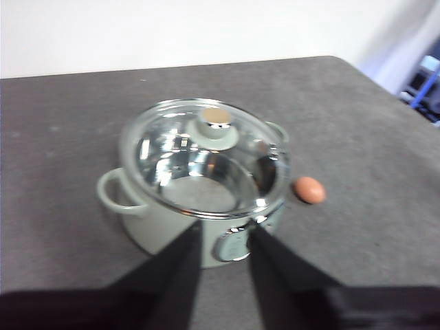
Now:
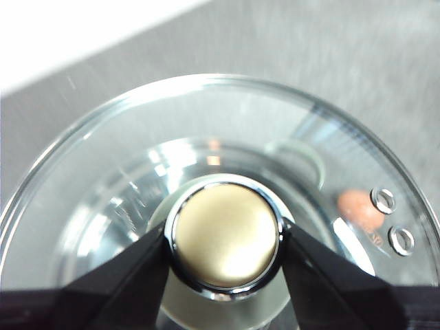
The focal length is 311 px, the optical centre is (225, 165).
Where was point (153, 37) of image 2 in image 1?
[201, 66]
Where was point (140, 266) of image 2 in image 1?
on the gripper
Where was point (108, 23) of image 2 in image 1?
[175, 48]
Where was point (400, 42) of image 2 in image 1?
[370, 115]
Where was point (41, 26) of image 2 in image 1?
[135, 34]
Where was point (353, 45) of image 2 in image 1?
[336, 108]
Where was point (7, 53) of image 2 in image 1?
[107, 43]
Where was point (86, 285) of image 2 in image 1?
on the gripper
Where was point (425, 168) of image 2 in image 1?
[364, 186]
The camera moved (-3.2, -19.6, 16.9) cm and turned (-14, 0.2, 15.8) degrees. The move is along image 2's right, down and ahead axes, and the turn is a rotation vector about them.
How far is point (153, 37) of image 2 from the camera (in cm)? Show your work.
In image 1: (201, 66)
Lens distortion: small
Without the rotation = (201, 66) rotated by (14, -0.2, -15.8) degrees = (157, -13)
Disparity in y = -13 - 37 = -50 px
Pixels from centre = -13 - 165 = -178 px
Depth = (focal length * move down - pixels from centre * move ahead) / disparity = (311 * (-19.6) - (-178) * 16.9) / (-50) = (-6095.6 - (-3008.2)) / (-50) = -3087.4 / (-50) = 61.7 cm
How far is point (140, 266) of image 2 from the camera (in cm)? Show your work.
In image 1: it moves with the camera, so can't triangulate
Depth ≈ 9.2 cm
